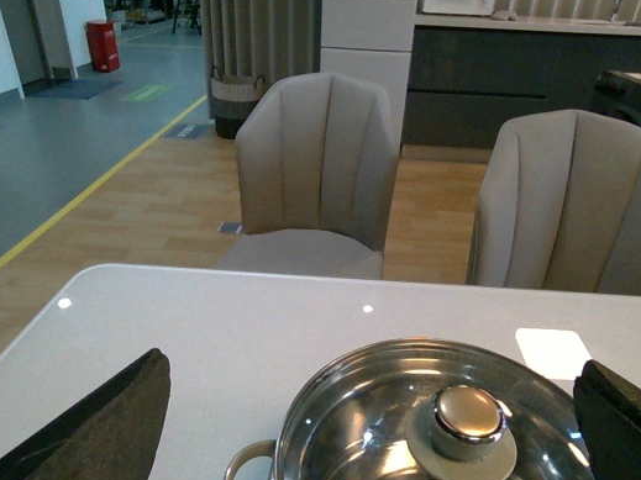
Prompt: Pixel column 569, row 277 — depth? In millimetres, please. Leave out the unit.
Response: 1196

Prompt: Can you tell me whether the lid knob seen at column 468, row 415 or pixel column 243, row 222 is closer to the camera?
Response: lid knob seen at column 468, row 415

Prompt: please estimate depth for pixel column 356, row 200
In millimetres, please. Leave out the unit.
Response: 1506

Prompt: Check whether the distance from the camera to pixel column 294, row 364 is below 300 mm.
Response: no

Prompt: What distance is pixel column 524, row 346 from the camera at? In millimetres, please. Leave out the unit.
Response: 662

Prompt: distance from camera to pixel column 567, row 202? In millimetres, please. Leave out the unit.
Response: 1145

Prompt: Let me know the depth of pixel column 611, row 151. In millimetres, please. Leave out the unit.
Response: 1104

